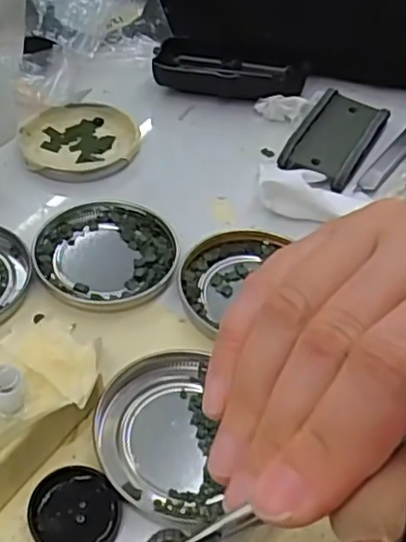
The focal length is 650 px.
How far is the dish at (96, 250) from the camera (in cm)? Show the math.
Edges: (32, 256), (178, 256)
Actual size: about 8.1 cm
Apparent size = 178 - 32 = 146 px
Depth = focal length * actual size / apparent size = 650 * 8.1 / 146 = 36.1 cm
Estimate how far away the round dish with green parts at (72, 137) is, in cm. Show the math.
Edges: (19, 147), (141, 137)
Actual size: about 8.4 cm
Apparent size = sqrt((141 - 19)^2 + (147 - 137)^2) = 122 px
Depth = focal length * actual size / apparent size = 650 * 8.4 / 122 = 44.8 cm
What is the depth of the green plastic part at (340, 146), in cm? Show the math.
Edges: (385, 109), (332, 191)
Actual size: about 6.4 cm
Apparent size = sqrt((385 - 332)^2 + (191 - 109)^2) = 98 px
Depth = focal length * actual size / apparent size = 650 * 6.4 / 98 = 42.4 cm
